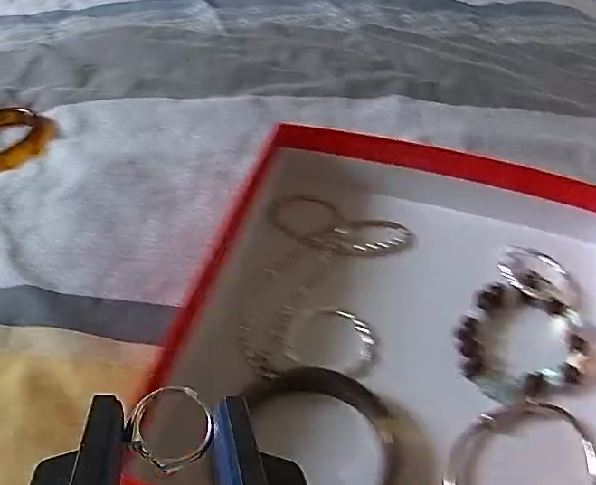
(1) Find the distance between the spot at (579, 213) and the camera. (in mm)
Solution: 282
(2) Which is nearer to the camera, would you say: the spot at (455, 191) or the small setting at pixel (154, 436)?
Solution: small setting at pixel (154, 436)
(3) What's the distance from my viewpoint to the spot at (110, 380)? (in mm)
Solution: 230
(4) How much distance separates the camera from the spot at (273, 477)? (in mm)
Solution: 87
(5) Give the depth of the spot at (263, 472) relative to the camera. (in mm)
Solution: 87
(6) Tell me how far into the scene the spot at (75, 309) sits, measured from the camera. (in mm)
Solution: 256
